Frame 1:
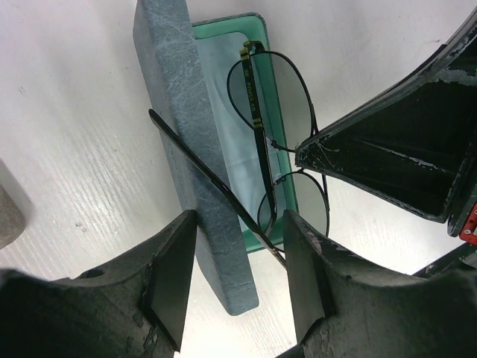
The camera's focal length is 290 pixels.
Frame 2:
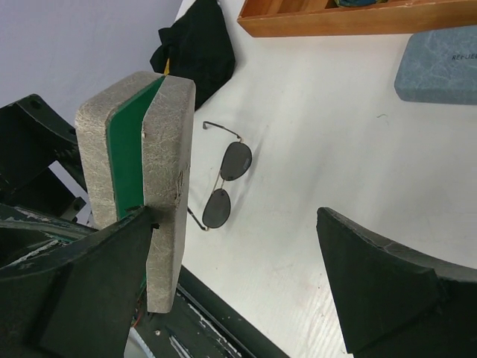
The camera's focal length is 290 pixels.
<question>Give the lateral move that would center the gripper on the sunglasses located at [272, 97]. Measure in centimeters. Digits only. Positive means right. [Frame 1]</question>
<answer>+2.4</answer>
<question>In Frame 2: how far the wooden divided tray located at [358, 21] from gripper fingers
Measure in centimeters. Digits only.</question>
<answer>33.4</answer>
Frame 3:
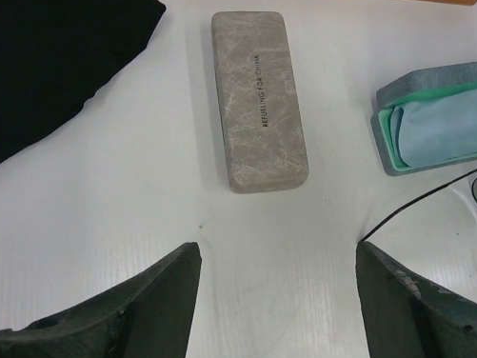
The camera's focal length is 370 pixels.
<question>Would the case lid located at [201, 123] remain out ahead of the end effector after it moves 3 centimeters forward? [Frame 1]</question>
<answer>no</answer>
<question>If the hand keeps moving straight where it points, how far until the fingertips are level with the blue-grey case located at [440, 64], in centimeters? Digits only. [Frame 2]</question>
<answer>18.2</answer>
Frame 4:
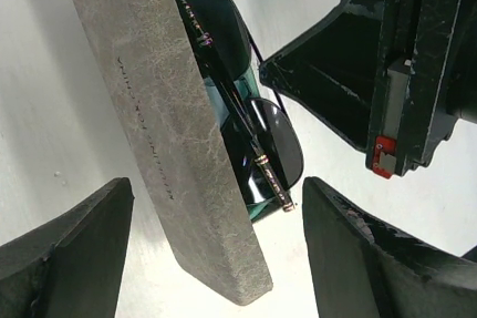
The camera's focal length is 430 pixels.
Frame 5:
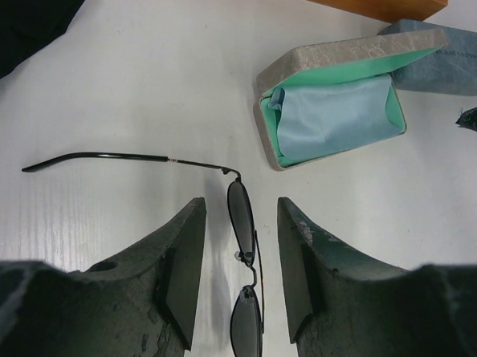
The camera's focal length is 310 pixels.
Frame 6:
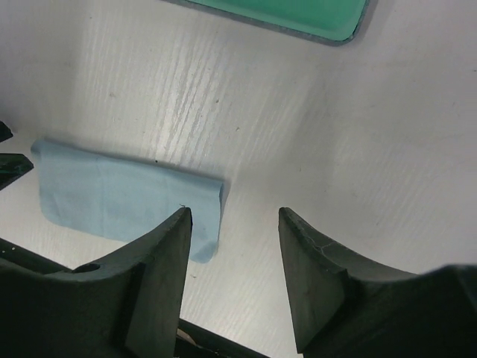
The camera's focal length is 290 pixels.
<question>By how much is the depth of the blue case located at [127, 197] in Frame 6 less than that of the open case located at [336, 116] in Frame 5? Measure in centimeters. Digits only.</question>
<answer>9.2</answer>
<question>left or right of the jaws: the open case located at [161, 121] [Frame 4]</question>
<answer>left</answer>
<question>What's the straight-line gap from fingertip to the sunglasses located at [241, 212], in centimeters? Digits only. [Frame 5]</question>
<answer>7.4</answer>
